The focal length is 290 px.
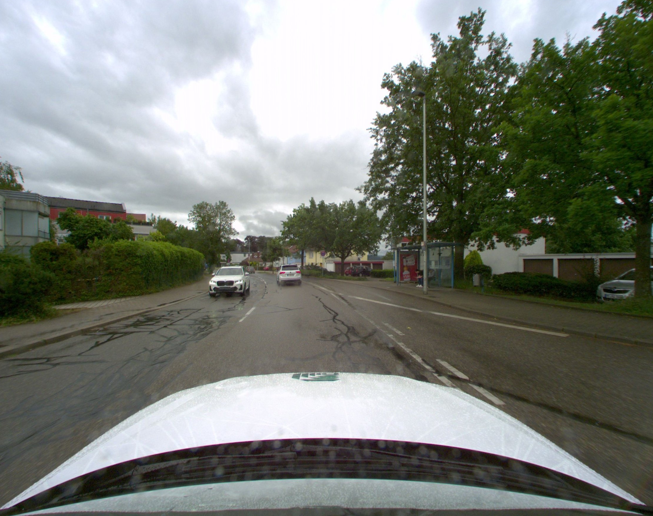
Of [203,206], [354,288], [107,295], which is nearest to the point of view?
[107,295]

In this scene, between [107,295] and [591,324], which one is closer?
[591,324]

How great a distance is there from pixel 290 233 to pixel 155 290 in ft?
88.3

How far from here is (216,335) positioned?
636cm

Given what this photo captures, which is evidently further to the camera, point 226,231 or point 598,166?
point 226,231

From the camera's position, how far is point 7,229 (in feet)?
67.1

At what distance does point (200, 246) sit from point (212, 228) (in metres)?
3.44

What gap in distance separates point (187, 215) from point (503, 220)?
1850 inches

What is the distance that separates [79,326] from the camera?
24.5 ft

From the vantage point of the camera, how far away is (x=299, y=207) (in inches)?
1807

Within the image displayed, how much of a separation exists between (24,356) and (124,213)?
144ft

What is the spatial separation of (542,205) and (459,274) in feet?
34.7

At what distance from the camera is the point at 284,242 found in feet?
150

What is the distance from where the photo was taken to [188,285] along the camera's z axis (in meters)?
22.2

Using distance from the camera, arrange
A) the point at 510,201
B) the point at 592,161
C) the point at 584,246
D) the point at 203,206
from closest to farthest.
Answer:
the point at 592,161 < the point at 510,201 < the point at 584,246 < the point at 203,206

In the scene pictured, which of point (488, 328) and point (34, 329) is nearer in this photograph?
point (488, 328)

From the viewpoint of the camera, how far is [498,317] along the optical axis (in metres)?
7.72

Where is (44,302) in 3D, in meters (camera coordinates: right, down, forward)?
(-8.64, 1.33, 8.26)

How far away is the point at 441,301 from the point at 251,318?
21.7ft

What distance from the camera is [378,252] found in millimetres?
37596

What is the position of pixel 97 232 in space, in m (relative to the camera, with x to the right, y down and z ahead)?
(-21.42, -2.37, 25.63)

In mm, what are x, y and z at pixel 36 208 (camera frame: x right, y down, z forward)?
(-22786, -3835, 21334)

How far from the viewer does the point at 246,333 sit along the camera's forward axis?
666cm
